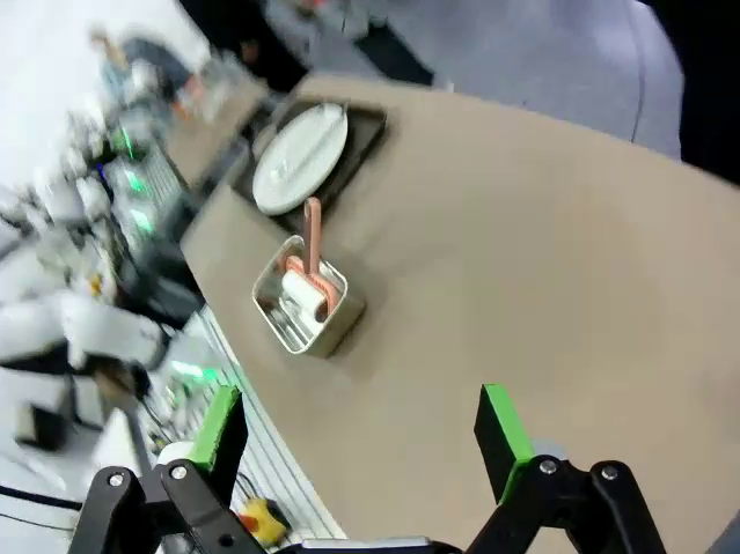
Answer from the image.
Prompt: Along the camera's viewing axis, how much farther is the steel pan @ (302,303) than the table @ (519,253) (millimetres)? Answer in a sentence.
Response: The front-to-back separation from the table @ (519,253) back to the steel pan @ (302,303) is 132 mm.

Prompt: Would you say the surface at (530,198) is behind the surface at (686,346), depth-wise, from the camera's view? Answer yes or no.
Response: yes

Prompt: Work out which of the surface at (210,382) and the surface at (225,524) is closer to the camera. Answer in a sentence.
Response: Out of the surface at (210,382) and the surface at (225,524), closest to the camera is the surface at (225,524).

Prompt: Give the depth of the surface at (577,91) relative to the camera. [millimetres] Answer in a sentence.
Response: The camera sees the surface at (577,91) at a depth of 1527 mm.

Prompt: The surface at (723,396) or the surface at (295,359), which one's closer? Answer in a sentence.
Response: Measured from the camera, the closer of the surface at (295,359) and the surface at (723,396) is the surface at (723,396).

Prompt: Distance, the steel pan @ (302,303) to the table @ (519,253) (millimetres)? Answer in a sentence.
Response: The steel pan @ (302,303) and the table @ (519,253) are 309 mm apart.

